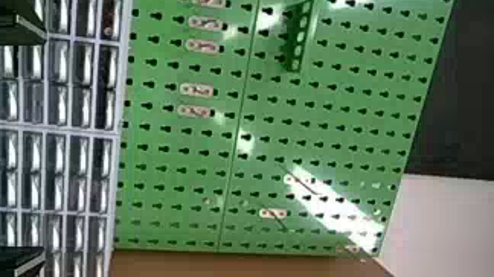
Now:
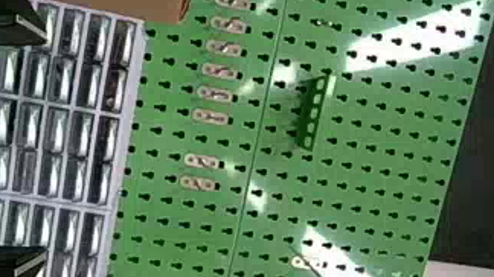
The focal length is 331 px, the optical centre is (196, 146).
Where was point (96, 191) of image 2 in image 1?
[103, 117]
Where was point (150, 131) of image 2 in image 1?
[145, 63]
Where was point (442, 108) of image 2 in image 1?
[421, 27]
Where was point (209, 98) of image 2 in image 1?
[200, 27]
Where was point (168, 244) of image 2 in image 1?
[170, 170]
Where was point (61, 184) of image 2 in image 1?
[69, 113]
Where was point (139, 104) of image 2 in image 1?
[133, 37]
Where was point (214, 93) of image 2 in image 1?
[204, 22]
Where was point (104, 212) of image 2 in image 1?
[111, 136]
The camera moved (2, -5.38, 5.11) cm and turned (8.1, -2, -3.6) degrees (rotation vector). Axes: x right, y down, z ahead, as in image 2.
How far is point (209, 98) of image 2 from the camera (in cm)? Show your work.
In image 1: (200, 27)
Lens distortion: small
Without the rotation = (200, 27) rotated by (-8.1, 2, 3.6) degrees = (217, 78)
Shift in y = 78 - 98 = -20 px
Pixels from centre = 78 - 146 = -68 px
Depth = (focal length * move down - pixels from centre * move ahead) / shift = (331 * (-5.38) - (-68) * 5.11) / (-20) = (-1780.78 - (-347.48)) / (-20) = -1433.3 / (-20) = 71.7 cm
